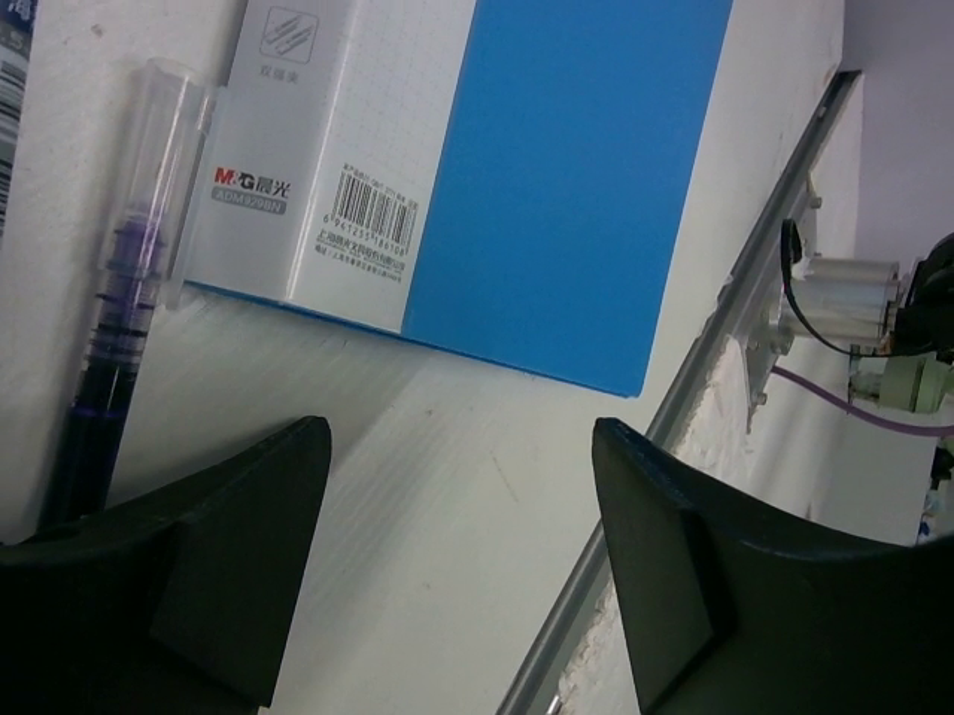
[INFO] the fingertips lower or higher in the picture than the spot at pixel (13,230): lower
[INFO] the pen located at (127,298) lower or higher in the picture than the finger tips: higher
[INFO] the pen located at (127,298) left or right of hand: left
